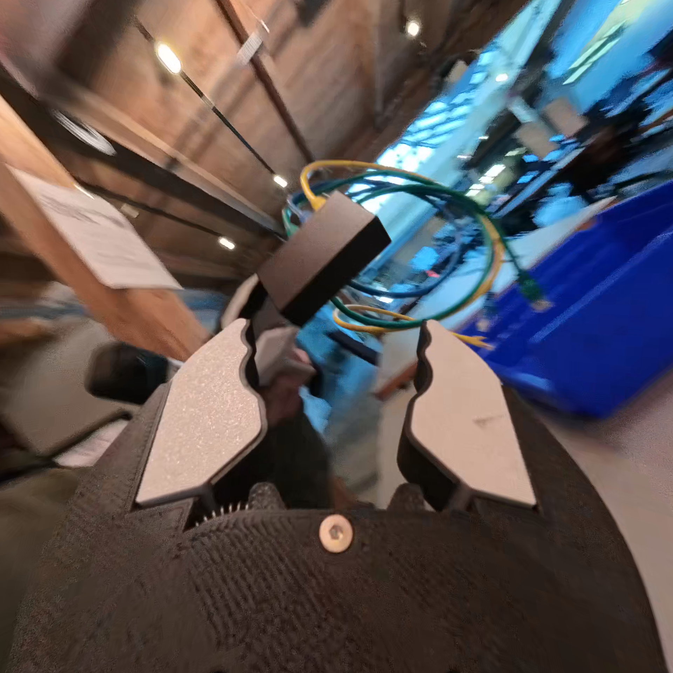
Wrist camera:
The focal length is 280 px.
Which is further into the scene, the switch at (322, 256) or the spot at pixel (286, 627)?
the switch at (322, 256)

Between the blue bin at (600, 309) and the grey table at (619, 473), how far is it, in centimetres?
13.4 cm

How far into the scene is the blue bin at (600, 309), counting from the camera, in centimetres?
24.9 cm

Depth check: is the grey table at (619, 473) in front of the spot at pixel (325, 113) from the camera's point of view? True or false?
true

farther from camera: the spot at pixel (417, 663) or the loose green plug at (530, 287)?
the loose green plug at (530, 287)

